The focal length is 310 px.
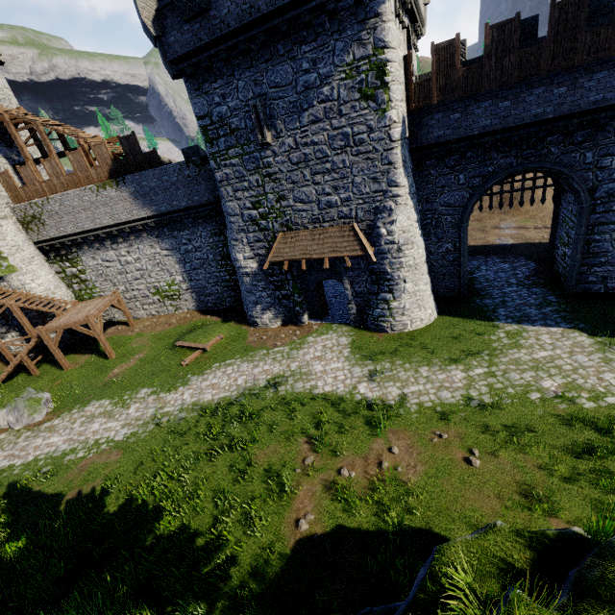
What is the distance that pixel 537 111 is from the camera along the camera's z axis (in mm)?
12805

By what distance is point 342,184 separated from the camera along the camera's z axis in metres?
14.4

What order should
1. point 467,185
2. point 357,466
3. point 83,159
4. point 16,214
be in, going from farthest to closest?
point 16,214 > point 83,159 > point 467,185 > point 357,466

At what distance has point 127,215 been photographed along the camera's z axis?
20.4 m

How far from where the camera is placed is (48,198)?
20547 millimetres

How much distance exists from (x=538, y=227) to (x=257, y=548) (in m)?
30.5

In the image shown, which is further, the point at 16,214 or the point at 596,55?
the point at 16,214

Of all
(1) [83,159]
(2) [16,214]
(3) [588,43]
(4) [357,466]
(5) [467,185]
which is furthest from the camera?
(2) [16,214]

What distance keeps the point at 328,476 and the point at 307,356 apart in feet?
22.5

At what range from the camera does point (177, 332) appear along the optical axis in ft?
71.9

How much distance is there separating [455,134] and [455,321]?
29.4ft

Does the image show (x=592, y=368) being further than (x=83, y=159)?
No

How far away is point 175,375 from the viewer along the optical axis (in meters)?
17.3

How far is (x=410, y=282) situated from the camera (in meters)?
15.3

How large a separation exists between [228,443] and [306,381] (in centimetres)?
423

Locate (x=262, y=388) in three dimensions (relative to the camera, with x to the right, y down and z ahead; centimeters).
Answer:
(-212, 386, 1461)

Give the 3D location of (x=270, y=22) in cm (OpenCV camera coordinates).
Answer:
(-145, -1118, 1207)

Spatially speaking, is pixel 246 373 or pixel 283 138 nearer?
pixel 283 138

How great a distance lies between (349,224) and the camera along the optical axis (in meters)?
15.3

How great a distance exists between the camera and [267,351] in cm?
1742

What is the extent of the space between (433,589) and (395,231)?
12558mm

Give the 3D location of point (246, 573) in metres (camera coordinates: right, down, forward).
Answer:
(-1.61, 7.00, 8.10)

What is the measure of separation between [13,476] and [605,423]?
22193mm
